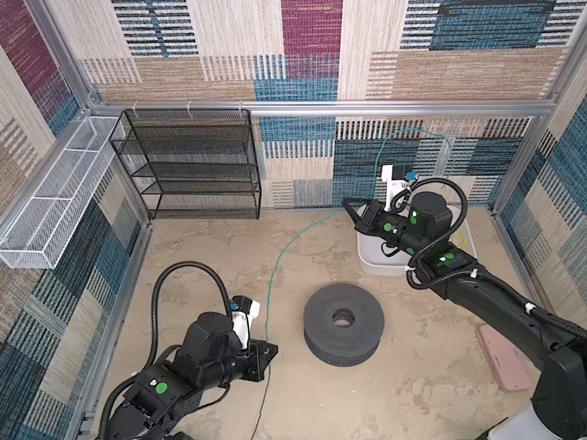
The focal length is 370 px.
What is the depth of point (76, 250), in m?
0.896
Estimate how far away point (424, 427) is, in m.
0.808
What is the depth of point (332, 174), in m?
1.190
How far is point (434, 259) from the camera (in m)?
0.620
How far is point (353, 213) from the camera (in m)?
0.748
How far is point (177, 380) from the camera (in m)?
0.521
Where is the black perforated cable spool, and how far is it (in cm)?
(355, 344), 86.1 cm
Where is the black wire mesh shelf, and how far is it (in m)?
(182, 164), 1.127 m
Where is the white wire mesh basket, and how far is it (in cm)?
(30, 242), 70.2 cm
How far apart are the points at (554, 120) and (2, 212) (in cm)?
131.1
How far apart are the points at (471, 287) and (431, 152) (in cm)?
68.5
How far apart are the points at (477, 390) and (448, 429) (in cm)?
12.0
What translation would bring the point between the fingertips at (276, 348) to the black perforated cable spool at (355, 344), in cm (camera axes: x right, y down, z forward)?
17.5, 2.6, 12.8
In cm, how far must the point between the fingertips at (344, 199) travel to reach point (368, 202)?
7.0
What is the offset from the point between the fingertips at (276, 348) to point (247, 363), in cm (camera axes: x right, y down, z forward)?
-4.1, -0.2, -9.8
